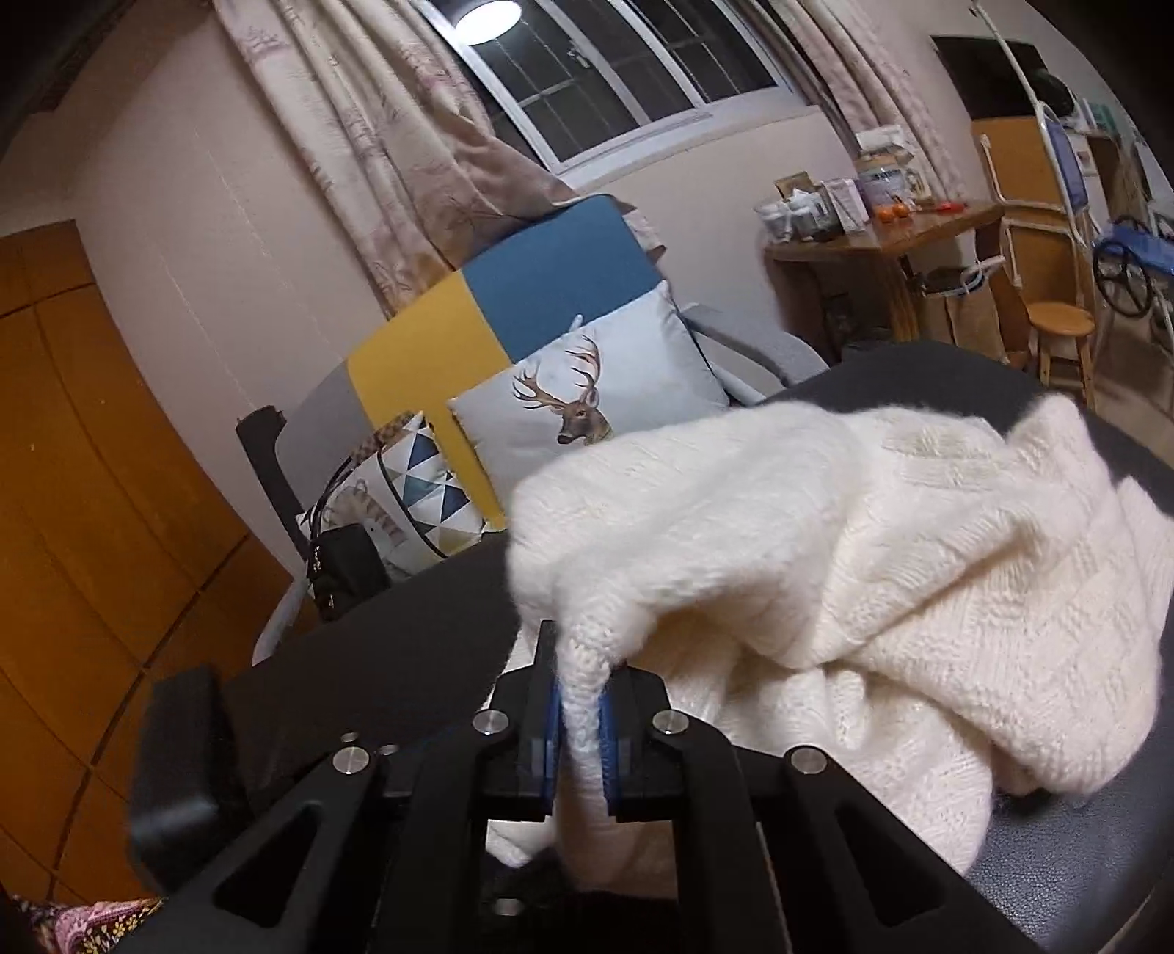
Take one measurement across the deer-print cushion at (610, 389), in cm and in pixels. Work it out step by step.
Physical size ≈ 49.7 cm
Opposite edges: (479, 459), (696, 344)
Size in pixels = √((696 − 479)² + (459 − 344)²) = 246 px
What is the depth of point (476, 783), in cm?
6.5
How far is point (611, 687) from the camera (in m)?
0.096
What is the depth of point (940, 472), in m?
0.145
